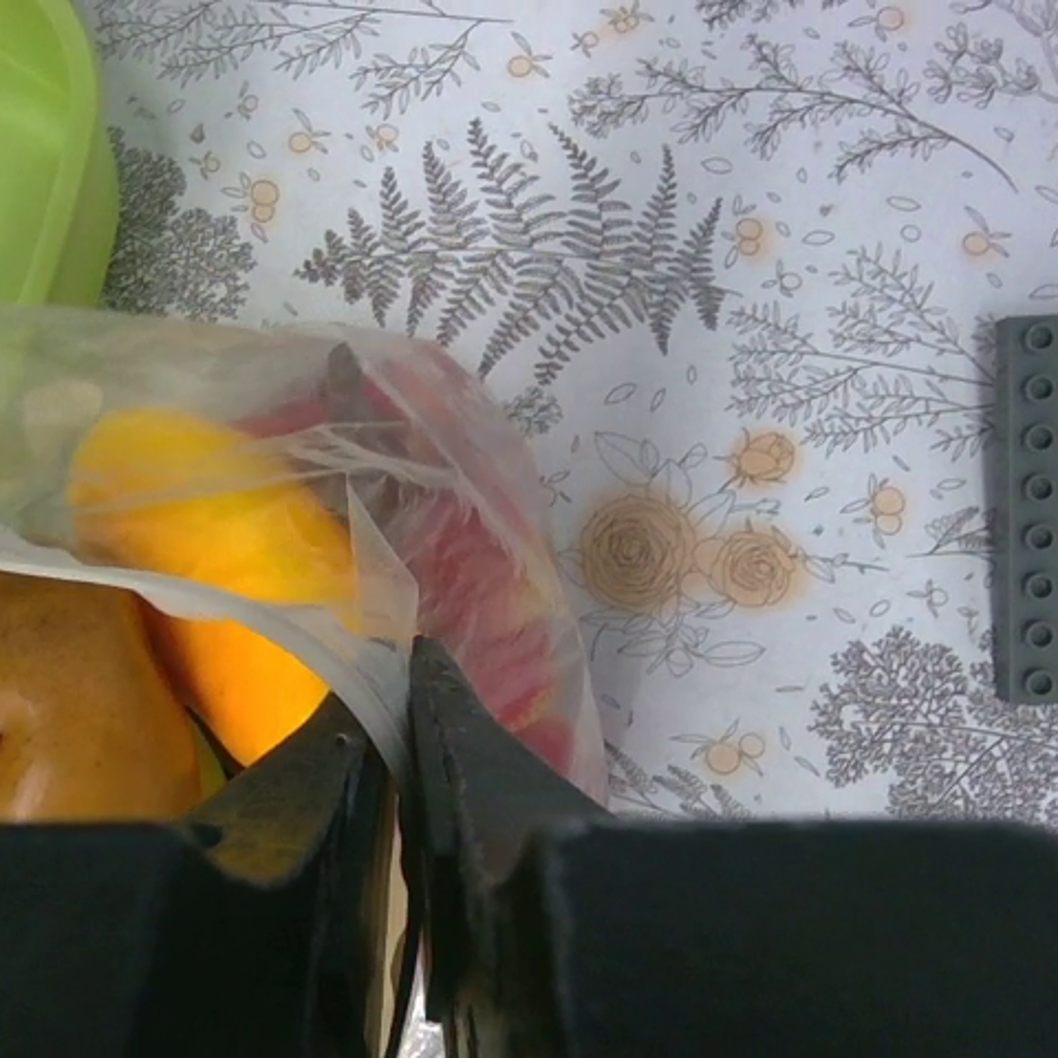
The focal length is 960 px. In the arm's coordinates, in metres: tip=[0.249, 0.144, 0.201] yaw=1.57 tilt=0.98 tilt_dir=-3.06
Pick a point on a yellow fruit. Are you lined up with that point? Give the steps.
Yellow fruit: at (31, 721)
Going straight down, the gripper lands at: (479, 645)
Error right in the picture ~ -0.066 m
Error up in the picture ~ -0.012 m
Picture right, in the arm's axes = (cos(yaw), sin(yaw)) = (cos(1.57), sin(1.57)) = (0.001, 1.000)
Picture up, in the arm's axes = (-sin(yaw), cos(yaw)) = (-1.000, 0.001)
Move = error right * picture right + error up * picture up = -0.066 * (0.001, 1.000) + (-0.012) * (-1.000, 0.001) = (0.012, -0.066) m
Target = tip + move = (0.249, 0.144) + (0.012, -0.066) = (0.261, 0.078) m
Distance to move = sqrt(0.012**2 + (-0.066)**2) = 0.067 m
Lined up (within 0.02 m)? 0.067 >= 0.02, so no
